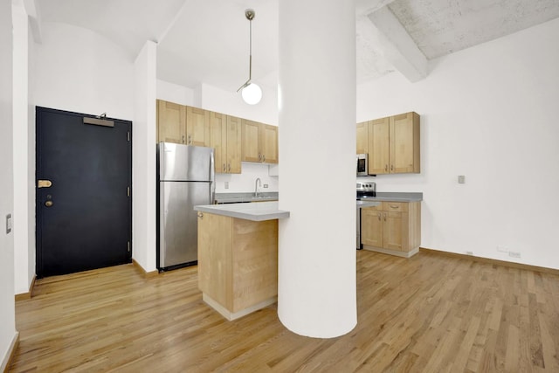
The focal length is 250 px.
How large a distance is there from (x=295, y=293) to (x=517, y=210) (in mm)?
3493

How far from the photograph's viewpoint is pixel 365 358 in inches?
61.7

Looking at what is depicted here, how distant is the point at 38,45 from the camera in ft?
9.91

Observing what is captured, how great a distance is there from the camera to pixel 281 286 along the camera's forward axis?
1.95 metres

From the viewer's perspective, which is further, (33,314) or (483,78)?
(483,78)

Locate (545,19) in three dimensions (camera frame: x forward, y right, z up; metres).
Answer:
(3.15, 3.36, 2.11)

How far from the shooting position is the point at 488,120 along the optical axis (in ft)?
11.8

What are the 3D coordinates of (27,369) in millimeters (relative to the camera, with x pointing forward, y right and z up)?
(1476, -1490, -1085)

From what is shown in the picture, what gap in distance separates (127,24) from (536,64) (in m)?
5.22

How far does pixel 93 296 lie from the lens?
2.49 metres

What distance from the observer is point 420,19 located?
318 cm

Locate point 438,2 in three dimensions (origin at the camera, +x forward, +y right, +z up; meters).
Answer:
(2.87, 1.82, 2.12)

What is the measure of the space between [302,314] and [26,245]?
9.11 feet

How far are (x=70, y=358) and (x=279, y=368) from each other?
1.33m

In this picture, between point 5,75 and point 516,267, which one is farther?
point 516,267

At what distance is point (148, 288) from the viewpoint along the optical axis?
8.84 feet

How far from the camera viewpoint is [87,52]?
332 centimetres

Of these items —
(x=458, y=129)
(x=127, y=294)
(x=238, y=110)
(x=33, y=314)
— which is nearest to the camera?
(x=33, y=314)

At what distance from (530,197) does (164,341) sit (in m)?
4.49

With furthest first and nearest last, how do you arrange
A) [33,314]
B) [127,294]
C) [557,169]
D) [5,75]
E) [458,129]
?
[458,129], [557,169], [127,294], [33,314], [5,75]

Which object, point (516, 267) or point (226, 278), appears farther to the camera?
point (516, 267)

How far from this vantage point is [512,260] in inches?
134

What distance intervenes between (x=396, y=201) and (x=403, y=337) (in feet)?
8.19
